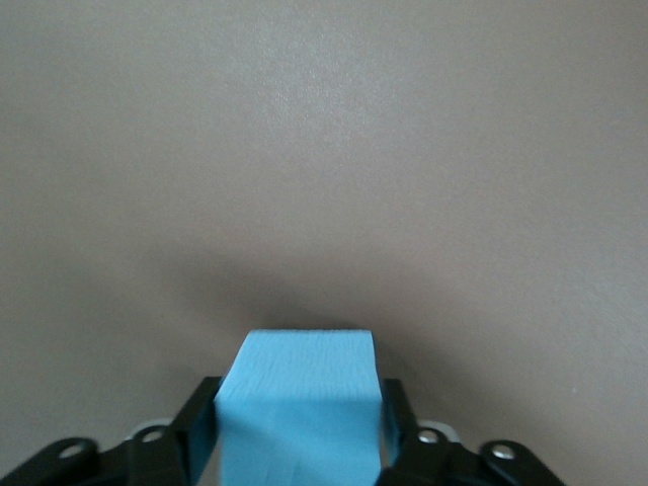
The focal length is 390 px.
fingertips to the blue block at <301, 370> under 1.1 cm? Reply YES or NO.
NO
